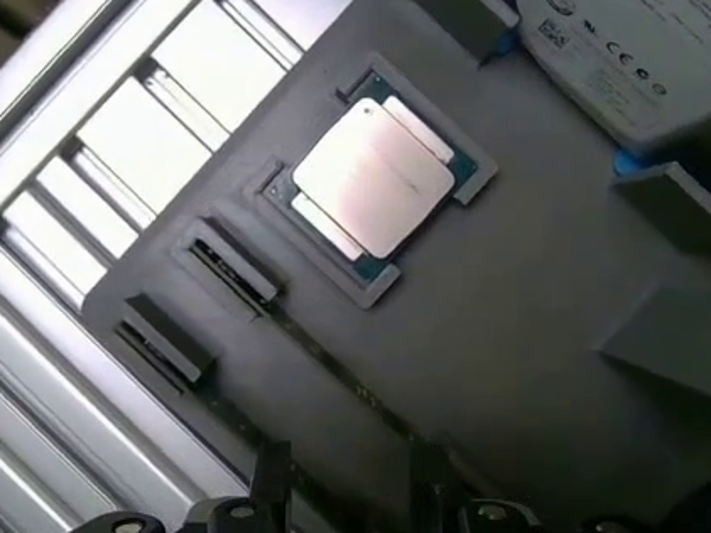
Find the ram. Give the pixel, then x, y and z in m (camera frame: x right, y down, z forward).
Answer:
[340, 371], at (-0.006, 0.037, 0.232)

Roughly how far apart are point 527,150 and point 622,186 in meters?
0.033

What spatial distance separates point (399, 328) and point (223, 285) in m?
0.064

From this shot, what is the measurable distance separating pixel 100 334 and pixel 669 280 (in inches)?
7.55

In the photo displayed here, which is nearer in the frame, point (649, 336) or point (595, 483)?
point (649, 336)

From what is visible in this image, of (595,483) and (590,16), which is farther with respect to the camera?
(595,483)

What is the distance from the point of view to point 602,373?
235mm

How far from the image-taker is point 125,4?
240 mm

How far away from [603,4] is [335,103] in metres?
0.089

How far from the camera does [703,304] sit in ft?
0.663

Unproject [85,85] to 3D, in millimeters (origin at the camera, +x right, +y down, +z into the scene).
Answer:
(-98, -66, 235)

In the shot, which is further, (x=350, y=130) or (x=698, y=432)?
(x=698, y=432)

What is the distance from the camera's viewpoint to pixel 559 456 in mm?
236

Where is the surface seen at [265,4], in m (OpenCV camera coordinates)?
(-0.032, -0.094, 0.236)

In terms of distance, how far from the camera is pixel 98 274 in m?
0.237

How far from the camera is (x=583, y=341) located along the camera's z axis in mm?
235

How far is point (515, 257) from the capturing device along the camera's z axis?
0.233m

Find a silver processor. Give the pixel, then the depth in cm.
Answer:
(372, 176), 21.7 cm

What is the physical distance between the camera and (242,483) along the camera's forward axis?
24.1 centimetres

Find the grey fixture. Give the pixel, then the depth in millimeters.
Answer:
(521, 317), 234 millimeters
